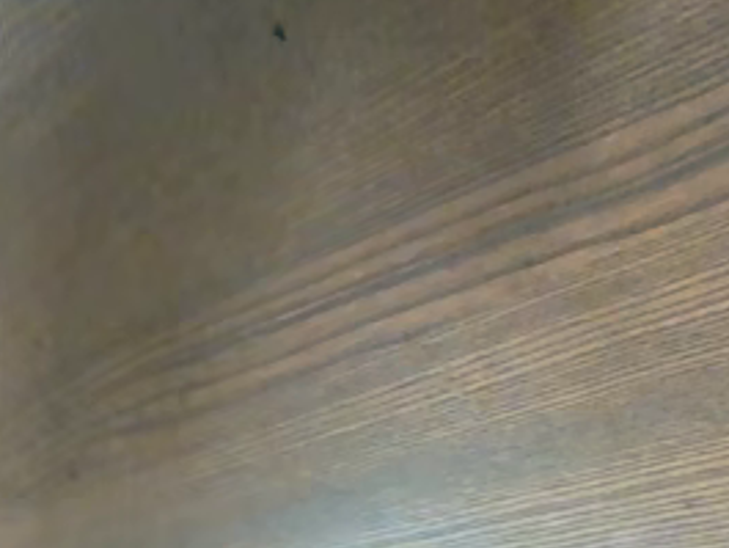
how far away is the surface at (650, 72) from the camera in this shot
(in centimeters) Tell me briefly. About 24 cm from the camera.
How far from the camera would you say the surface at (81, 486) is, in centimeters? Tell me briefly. I'd estimate 44 cm.
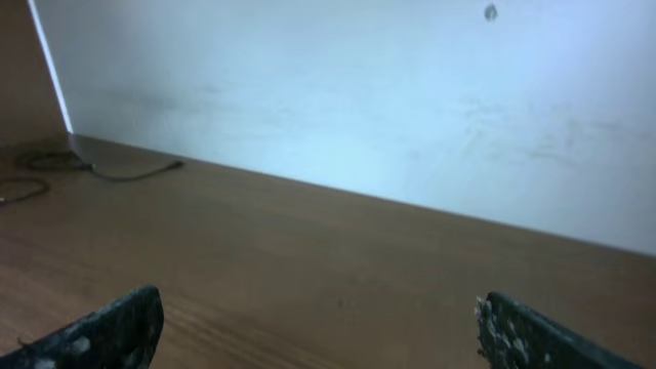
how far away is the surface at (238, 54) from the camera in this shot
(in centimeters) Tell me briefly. About 68 cm from the camera.
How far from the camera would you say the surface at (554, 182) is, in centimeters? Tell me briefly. I'd estimate 54 cm.
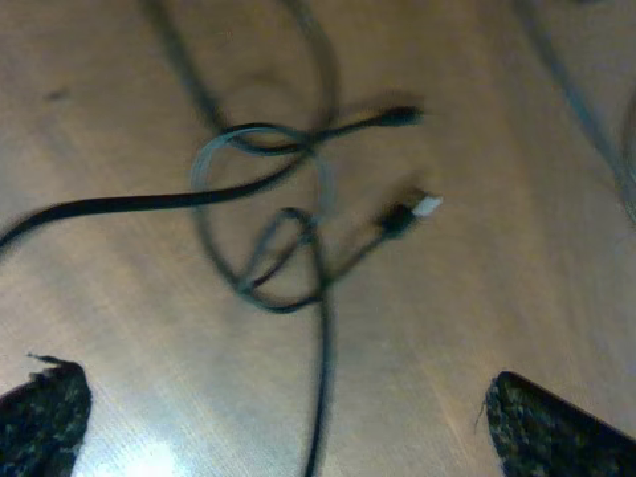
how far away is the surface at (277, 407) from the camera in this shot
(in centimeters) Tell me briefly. About 23 cm from the camera.
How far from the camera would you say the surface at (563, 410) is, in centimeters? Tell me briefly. I'd estimate 8 cm.
